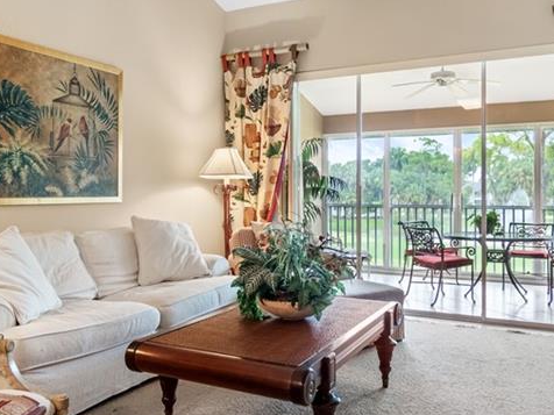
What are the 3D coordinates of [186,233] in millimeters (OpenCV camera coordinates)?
(-743, 208, 4156)

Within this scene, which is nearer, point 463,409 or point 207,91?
point 463,409

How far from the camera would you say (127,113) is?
14.0 feet

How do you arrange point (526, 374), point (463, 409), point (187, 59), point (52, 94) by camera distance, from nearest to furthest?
point (463, 409), point (526, 374), point (52, 94), point (187, 59)

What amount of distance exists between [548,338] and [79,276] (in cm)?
344

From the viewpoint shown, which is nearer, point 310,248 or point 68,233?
point 310,248

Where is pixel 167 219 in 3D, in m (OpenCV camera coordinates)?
(-1.03, 0.10, 4.72)

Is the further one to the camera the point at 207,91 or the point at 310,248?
the point at 207,91

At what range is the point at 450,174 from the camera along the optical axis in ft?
16.2

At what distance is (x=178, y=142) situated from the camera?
4.84 metres

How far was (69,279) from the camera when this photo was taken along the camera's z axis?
3267 mm

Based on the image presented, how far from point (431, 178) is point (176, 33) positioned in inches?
113

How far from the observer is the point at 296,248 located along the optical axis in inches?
98.3

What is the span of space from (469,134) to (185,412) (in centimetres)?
358

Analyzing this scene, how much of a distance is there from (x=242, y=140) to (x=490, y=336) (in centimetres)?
302

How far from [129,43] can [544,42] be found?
135 inches

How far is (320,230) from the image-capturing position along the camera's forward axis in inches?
212

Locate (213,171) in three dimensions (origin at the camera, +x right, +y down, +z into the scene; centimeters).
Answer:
(-60, -34, 475)

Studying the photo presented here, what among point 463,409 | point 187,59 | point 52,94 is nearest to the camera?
point 463,409

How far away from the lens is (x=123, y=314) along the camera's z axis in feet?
9.45

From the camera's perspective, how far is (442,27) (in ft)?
14.4

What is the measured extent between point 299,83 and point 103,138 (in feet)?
6.85

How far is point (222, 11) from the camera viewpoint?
5381mm
